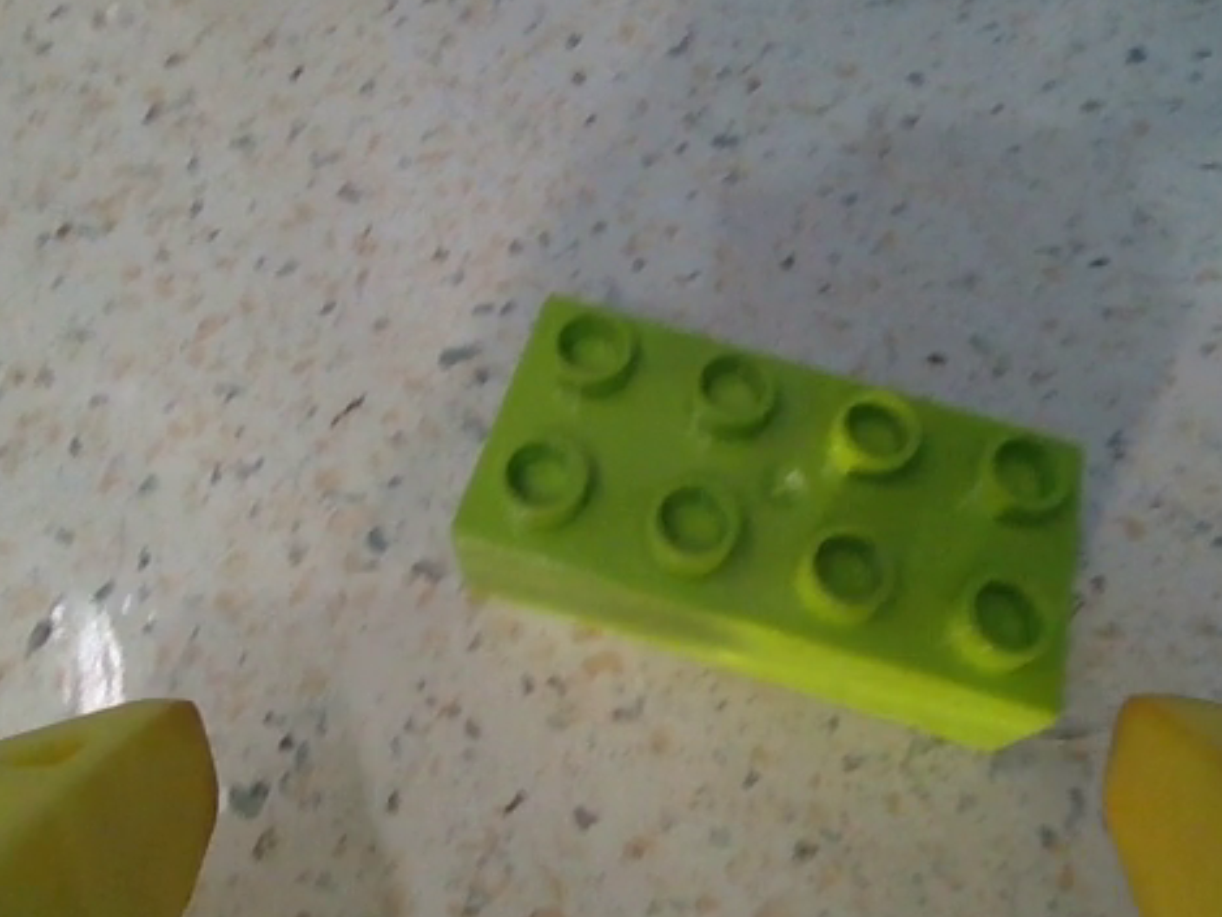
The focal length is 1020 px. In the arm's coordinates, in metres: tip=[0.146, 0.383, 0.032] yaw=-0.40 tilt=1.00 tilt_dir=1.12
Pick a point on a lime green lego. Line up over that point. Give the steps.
Lime green lego: at (855, 545)
Going straight down, the gripper lands at: (642, 789)
Offset right in the image ~ 0.021 m
Offset up in the image ~ 0.020 m
Image right, in the arm's axes = (cos(yaw), sin(yaw)) = (cos(-0.40), sin(-0.40)) = (0.921, -0.389)
Image up, in the arm's axes = (-sin(yaw), cos(yaw)) = (0.389, 0.921)
Move = offset right * image right + offset up * image up = 0.021 * (0.921, -0.389) + 0.020 * (0.389, 0.921) = (0.027, 0.010) m
Goal = tip + move = (0.146, 0.383) + (0.027, 0.010) = (0.173, 0.393) m
Distance to move = sqrt(0.027**2 + 0.010**2) = 0.029 m
Lined up to begin with (within 0.02 m)? 0.029 >= 0.02, so no
